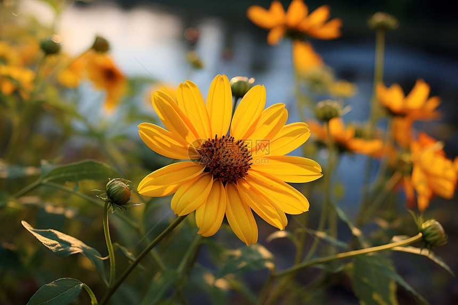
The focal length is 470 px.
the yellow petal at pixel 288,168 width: 0.009 m
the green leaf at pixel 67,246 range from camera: 0.158 m
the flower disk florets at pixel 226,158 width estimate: 0.020 m
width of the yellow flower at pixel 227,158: 0.066 m
